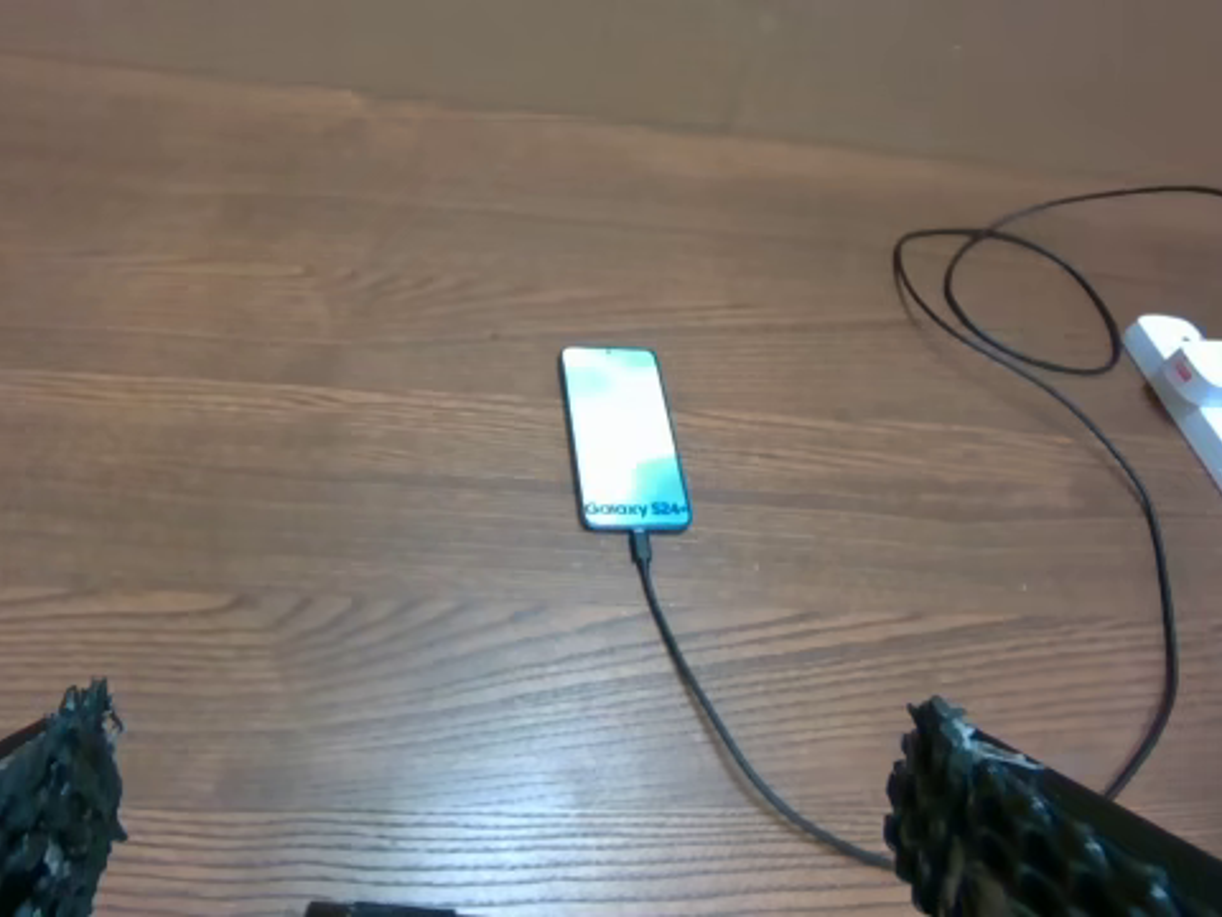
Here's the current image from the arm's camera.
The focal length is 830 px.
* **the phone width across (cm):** 7.7
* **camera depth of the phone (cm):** 58.0
